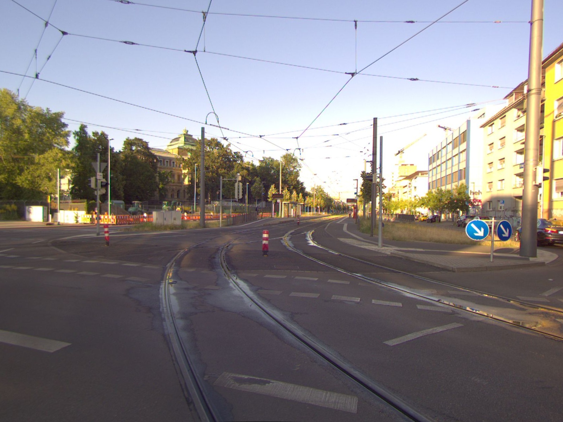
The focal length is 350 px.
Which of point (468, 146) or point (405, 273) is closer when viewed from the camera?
point (405, 273)

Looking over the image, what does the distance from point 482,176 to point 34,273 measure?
201ft

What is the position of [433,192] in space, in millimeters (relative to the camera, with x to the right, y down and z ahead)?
(28603, -3416, 67299)

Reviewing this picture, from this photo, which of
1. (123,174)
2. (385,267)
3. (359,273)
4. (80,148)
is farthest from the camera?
(123,174)

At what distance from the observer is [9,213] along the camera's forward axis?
4259cm

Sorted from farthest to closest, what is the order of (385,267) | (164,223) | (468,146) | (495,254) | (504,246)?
(468,146), (164,223), (504,246), (495,254), (385,267)

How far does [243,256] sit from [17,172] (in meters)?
67.0

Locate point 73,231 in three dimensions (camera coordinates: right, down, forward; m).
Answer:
(-12.31, 1.14, 19.77)

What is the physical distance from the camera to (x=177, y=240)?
14923 mm

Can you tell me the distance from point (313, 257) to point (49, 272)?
23.0ft

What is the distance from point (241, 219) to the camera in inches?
1474

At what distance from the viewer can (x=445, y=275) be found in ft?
26.7

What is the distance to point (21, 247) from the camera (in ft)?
37.4

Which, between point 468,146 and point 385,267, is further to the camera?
point 468,146

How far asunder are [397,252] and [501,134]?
4718 cm

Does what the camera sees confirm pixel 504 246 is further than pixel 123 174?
No

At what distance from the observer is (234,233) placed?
19724 mm

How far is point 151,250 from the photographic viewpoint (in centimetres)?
1128

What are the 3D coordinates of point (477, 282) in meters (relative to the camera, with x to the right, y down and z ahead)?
(4.04, 1.43, 7.42)

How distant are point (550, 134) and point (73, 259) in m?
37.8

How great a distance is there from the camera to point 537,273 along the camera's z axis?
28.8 ft

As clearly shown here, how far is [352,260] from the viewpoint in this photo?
33.3ft

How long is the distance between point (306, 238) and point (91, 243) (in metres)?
9.55
